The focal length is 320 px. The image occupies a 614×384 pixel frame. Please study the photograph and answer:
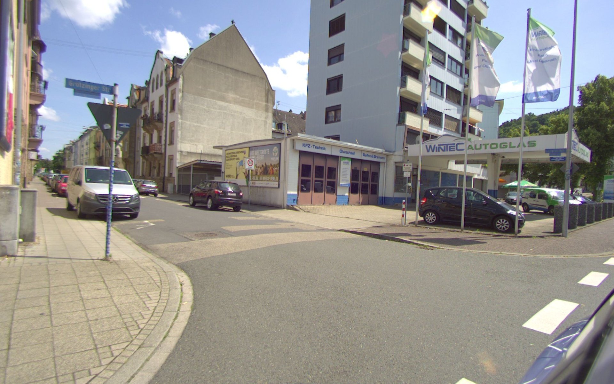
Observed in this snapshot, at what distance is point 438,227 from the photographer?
11.9m

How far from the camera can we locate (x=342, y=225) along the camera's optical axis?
41.9 feet

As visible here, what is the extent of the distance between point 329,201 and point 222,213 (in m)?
8.12

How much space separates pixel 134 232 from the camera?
897cm

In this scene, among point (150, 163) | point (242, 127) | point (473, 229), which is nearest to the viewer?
point (473, 229)

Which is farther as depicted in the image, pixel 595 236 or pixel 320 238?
pixel 595 236

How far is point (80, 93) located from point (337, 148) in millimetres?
16568

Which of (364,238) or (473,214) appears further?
(473,214)

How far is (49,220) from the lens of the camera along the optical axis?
9887 mm

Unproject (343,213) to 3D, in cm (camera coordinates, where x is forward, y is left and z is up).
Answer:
(1670, -214, -129)

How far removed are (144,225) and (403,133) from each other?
1908 cm

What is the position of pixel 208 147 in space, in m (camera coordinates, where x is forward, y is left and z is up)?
(35.64, 10.62, 4.39)

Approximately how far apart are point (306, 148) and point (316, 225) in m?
7.29

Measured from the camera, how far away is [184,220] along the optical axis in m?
11.3

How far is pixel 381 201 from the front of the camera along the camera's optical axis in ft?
80.3

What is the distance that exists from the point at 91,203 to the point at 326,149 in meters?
13.1

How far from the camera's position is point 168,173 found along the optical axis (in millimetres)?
35383

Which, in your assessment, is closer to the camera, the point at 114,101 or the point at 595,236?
the point at 114,101

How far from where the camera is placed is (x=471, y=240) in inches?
387

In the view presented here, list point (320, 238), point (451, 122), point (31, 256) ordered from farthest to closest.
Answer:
point (451, 122) → point (320, 238) → point (31, 256)

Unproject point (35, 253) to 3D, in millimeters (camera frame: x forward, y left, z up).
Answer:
(5491, 4629, -1083)

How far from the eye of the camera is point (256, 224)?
447 inches

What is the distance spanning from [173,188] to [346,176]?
67.5 feet
